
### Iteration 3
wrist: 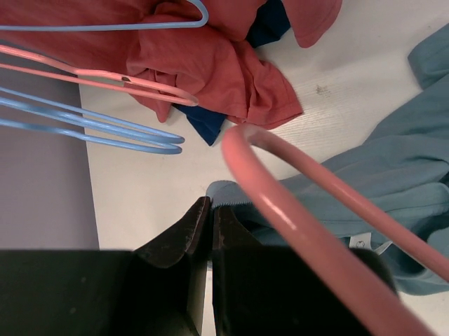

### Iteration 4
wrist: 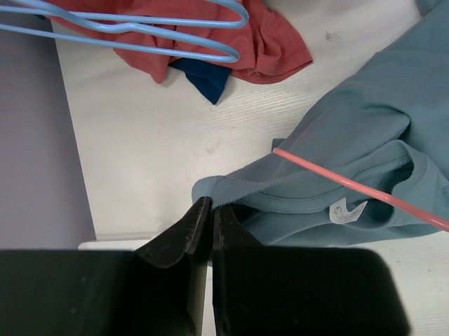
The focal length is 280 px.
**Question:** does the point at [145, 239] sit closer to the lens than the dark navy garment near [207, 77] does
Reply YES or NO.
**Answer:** NO

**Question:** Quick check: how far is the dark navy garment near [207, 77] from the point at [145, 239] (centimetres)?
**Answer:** 29.3 centimeters

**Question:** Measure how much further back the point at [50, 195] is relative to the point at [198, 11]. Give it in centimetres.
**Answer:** 14.5 centimeters

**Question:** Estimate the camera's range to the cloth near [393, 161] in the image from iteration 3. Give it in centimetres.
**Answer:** 29.5 centimeters

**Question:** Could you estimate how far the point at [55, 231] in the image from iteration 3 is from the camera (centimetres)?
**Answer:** 53.1 centimeters

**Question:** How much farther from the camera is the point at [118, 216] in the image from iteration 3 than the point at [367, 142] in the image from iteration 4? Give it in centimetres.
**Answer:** 31.0 centimeters

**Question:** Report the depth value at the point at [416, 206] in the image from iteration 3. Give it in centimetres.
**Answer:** 28.2 centimeters

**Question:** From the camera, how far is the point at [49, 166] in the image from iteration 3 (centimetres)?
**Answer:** 54.1 centimeters

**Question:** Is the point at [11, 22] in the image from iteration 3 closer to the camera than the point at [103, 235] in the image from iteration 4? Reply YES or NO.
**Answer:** YES

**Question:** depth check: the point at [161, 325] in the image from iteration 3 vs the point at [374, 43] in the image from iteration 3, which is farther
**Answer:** the point at [374, 43] in the image from iteration 3

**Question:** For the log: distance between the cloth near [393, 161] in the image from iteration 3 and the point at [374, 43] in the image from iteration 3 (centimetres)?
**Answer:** 17.2 centimeters

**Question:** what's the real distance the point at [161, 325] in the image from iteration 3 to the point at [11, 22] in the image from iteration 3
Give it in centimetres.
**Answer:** 46.2 centimeters

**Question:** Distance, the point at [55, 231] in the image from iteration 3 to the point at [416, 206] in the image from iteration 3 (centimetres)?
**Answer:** 58.9 centimeters

